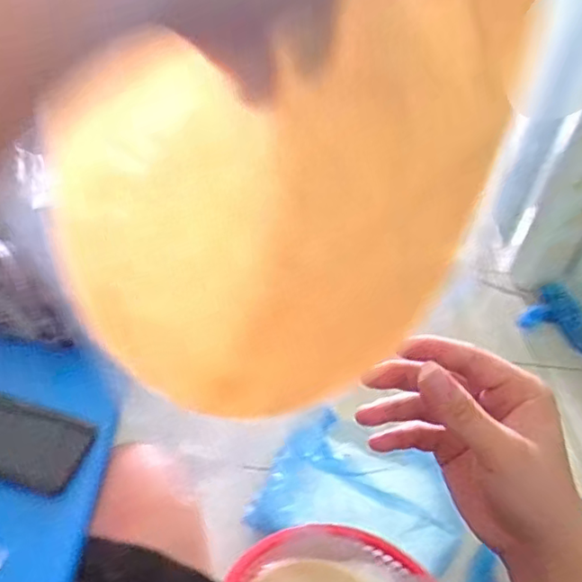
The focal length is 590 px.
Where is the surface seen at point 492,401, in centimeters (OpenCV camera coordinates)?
(11.7, 6.6, 35.1)

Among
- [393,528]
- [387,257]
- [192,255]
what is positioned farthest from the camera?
[393,528]

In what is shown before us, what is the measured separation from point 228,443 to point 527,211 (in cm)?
130.9

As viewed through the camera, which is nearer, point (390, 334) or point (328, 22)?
point (328, 22)

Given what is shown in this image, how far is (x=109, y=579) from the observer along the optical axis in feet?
1.316

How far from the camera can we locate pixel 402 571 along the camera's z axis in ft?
2.753

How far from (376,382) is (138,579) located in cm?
24.0

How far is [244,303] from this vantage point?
0.262m

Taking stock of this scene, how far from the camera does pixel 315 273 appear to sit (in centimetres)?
27.9

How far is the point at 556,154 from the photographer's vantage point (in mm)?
1778

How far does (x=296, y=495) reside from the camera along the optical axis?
3.221ft

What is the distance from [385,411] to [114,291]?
182mm

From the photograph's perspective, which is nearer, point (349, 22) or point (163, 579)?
point (349, 22)

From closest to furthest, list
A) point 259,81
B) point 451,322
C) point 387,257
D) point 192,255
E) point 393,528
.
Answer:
point 259,81, point 192,255, point 387,257, point 393,528, point 451,322

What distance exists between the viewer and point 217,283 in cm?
25.1

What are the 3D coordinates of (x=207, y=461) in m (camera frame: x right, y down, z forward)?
(-0.147, 0.299, 0.999)

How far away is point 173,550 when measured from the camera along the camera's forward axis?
1.486 ft

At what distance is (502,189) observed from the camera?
6.550ft

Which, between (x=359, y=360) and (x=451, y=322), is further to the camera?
(x=451, y=322)

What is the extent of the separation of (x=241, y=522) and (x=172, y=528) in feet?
1.865

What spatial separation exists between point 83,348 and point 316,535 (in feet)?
2.308

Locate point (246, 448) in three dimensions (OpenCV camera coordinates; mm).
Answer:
(-79, 275, 1001)

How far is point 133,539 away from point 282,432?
0.560 metres
